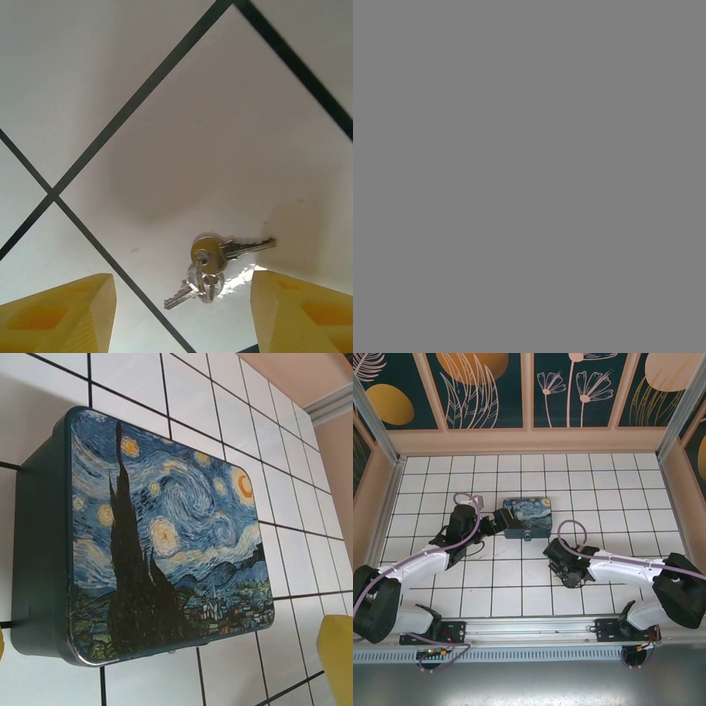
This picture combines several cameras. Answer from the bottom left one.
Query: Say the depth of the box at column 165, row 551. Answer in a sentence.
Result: I'd estimate 18.2 cm.
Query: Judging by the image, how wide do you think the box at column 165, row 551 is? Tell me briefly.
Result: About 12.8 cm.
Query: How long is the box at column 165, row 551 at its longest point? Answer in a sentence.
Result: It's about 18.1 cm long.
